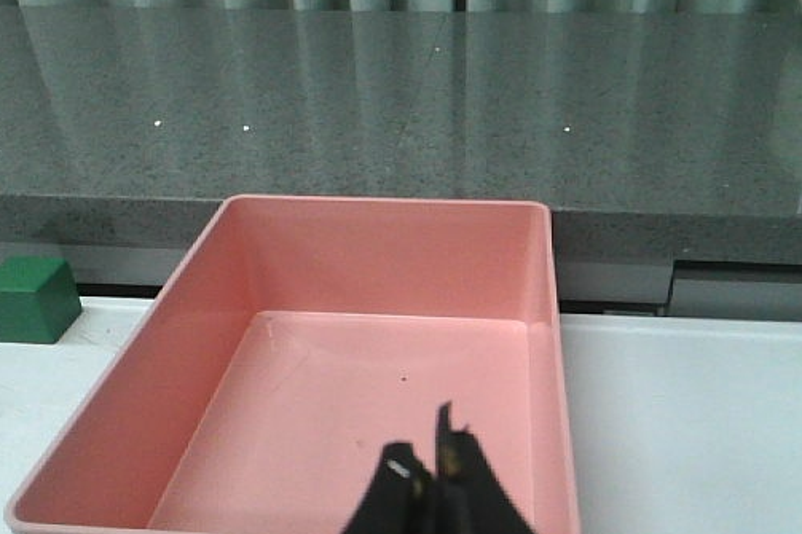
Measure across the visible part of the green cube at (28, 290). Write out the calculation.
True size ≈ 6.6 cm
Edge pixels: (28, 257), (28, 341)
Size in the image = 341 - 257 = 84 px
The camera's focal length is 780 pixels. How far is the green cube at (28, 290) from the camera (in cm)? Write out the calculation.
Depth = focal length × true size / size in the image = 780 × 6.6 / 84 = 61.3 cm
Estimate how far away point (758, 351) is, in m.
0.582
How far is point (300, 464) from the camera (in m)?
0.484
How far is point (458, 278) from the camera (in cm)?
59.7
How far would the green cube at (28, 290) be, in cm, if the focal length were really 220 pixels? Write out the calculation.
Depth = focal length × true size / size in the image = 220 × 6.6 / 84 = 17.3 cm
